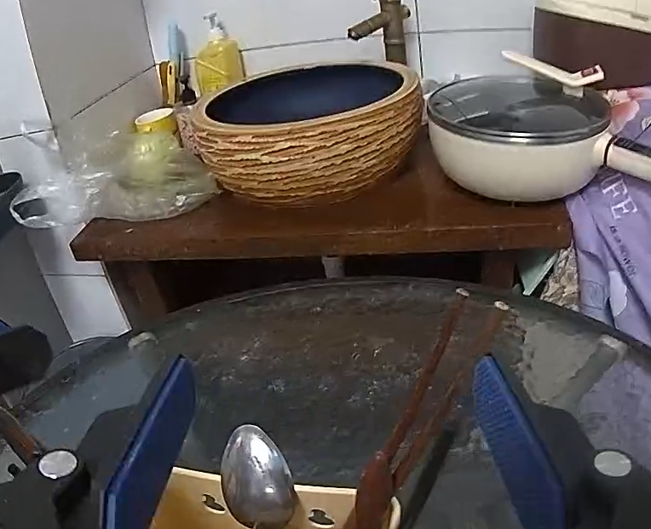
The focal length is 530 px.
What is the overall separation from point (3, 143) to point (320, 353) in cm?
70.6

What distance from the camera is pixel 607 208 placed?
66.9 centimetres

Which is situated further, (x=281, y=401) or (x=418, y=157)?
(x=418, y=157)

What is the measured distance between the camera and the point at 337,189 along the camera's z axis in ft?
2.518

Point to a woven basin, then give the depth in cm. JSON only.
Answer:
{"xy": [308, 129], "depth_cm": 69.2}

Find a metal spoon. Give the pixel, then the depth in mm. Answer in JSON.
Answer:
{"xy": [259, 488], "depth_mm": 235}

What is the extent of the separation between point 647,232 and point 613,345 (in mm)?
245

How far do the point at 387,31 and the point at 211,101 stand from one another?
1.174ft

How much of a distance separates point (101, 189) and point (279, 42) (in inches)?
20.02

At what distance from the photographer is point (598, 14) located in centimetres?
70.3

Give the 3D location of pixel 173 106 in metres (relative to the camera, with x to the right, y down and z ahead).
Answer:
(-0.330, -0.336, 1.063)

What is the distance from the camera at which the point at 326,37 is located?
40.37 inches

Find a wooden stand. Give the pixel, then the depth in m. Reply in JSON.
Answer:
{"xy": [317, 227], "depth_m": 0.752}

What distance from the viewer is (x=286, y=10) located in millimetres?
1003

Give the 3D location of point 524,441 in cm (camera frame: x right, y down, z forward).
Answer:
(3.6, 3.3, 8.8)

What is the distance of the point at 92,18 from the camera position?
85.3 centimetres

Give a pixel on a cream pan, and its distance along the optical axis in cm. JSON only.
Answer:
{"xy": [521, 141], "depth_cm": 63.2}

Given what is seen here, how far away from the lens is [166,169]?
34.42 inches

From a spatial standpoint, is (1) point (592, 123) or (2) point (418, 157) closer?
(1) point (592, 123)

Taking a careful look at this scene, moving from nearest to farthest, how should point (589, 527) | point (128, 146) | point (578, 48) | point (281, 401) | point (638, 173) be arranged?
1. point (589, 527)
2. point (281, 401)
3. point (638, 173)
4. point (578, 48)
5. point (128, 146)

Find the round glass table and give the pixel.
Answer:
[632, 439]

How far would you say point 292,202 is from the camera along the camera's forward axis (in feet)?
2.578
